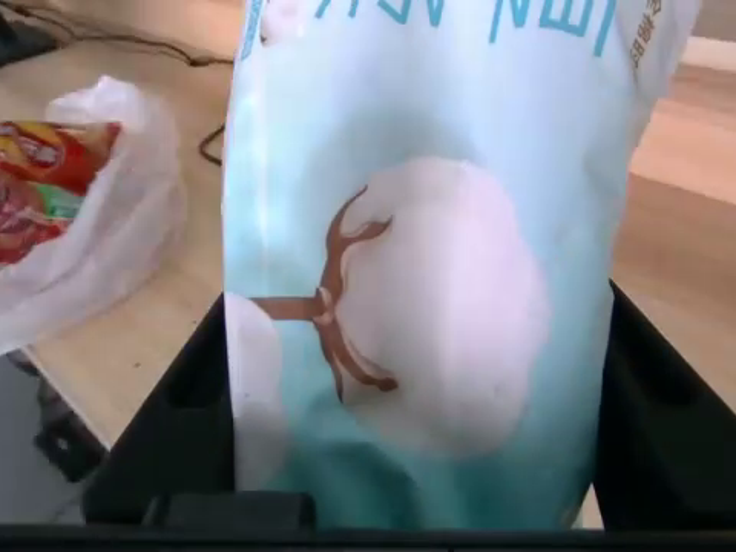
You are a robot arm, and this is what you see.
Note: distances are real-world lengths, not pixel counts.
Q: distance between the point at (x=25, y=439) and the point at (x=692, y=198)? roughly 66.6 in
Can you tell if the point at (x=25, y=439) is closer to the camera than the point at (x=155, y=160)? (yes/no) no
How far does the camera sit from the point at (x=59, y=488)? roughly 51.7 in
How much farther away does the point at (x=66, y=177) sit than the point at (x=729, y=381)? roughly 5.4 in
